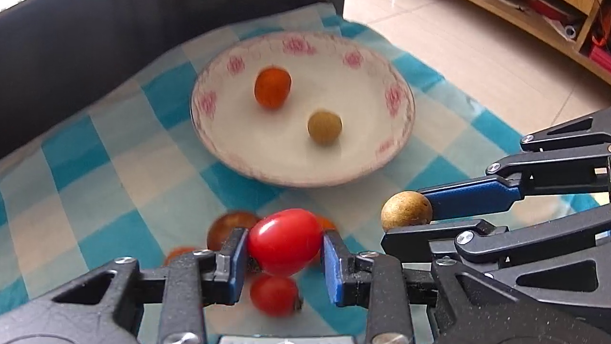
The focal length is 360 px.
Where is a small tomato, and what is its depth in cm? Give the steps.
Pixel: (274, 295)
Endpoints: (249, 293), (300, 300)
Apparent span = √((300 − 249)² + (300 − 293)²) = 51 px
Actual span ≈ 3.0 cm
Distance from the camera = focal length × actual span ÷ apparent span = 360 × 3.0 ÷ 51 = 21.2 cm
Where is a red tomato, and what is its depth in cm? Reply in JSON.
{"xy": [285, 242], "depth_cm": 13.7}
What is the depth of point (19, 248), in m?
0.219
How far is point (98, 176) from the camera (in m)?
0.268
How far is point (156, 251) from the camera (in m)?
0.231
